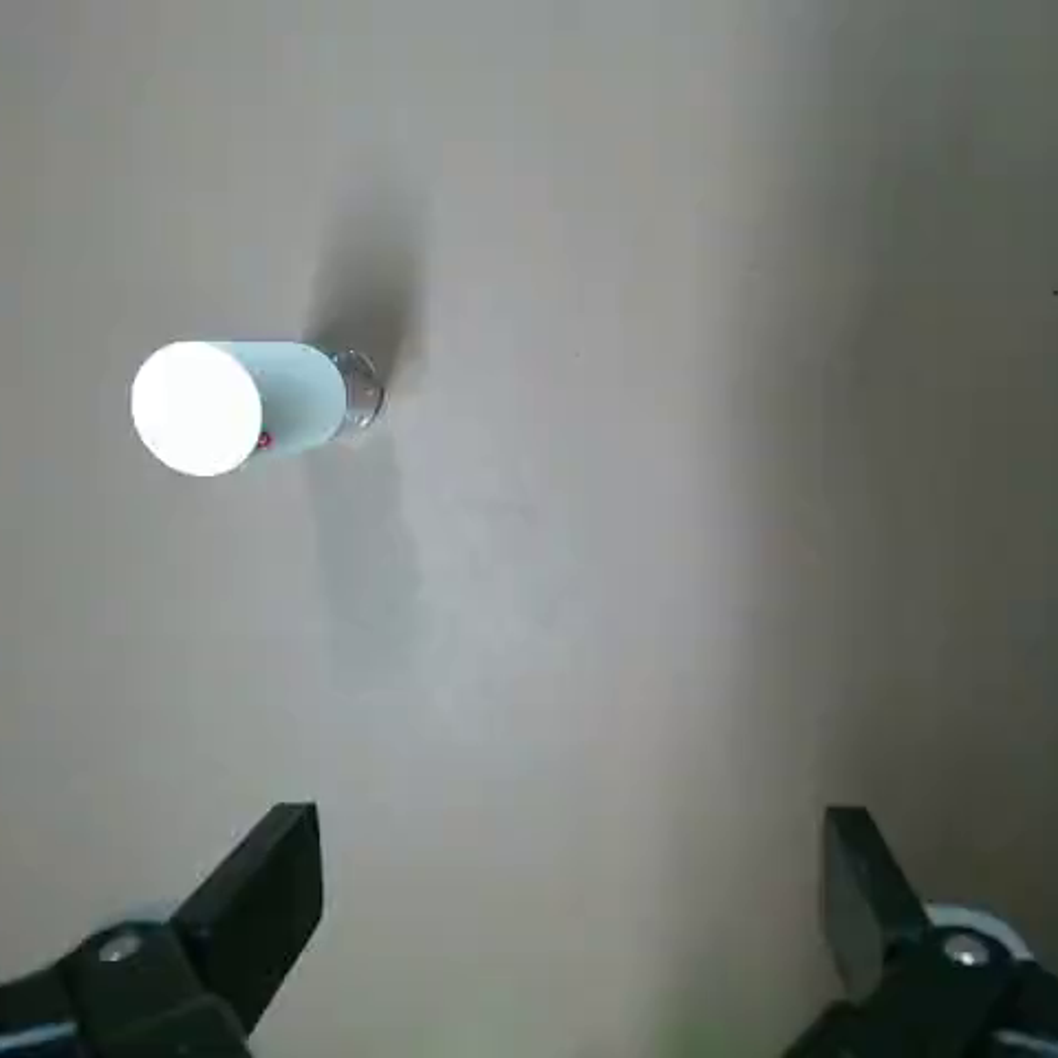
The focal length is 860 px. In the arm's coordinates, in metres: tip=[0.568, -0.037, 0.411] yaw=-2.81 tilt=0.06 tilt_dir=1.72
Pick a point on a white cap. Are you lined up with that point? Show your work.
White cap: pixel (195, 402)
Where the gripper would land: (628, 502)
Gap right in the image: about -0.189 m
Gap up in the image: about 0.070 m
Image right, in the arm's axes = (cos(yaw), sin(yaw)) = (cos(-2.81), sin(-2.81)) = (-0.946, -0.326)
Image up, in the arm's axes = (-sin(yaw), cos(yaw)) = (0.326, -0.946)
Move = gap right * image right + gap up * image up = -0.189 * (-0.946, -0.326) + 0.070 * (0.326, -0.946) = (0.202, -0.005) m
New position = tip + move = (0.568, -0.037) + (0.202, -0.005) = (0.770, -0.042) m
Distance to move = sqrt(0.202^2 + (-0.005)^2) = 0.202 m
Lined up (within 0.02 m)? 0.202 >= 0.02, so no
